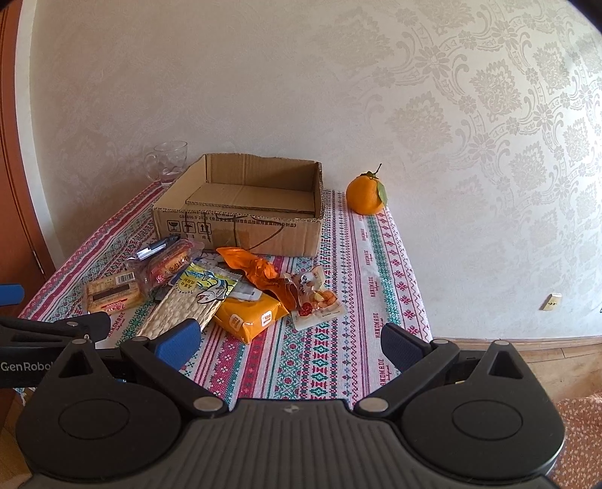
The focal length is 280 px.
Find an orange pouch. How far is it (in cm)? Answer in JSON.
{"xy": [252, 316], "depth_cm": 28.7}
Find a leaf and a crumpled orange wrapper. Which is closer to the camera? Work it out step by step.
Leaf: pixel (382, 193), depth ≈ 53.0 cm
Crumpled orange wrapper: pixel (256, 269), depth ≈ 34.0 cm
Depths: 34.0 < 53.0
Closer: crumpled orange wrapper
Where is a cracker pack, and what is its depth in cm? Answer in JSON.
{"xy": [111, 293], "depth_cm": 29.6}
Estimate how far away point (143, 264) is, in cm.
34.4
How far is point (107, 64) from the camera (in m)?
0.466
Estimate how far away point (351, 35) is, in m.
0.428
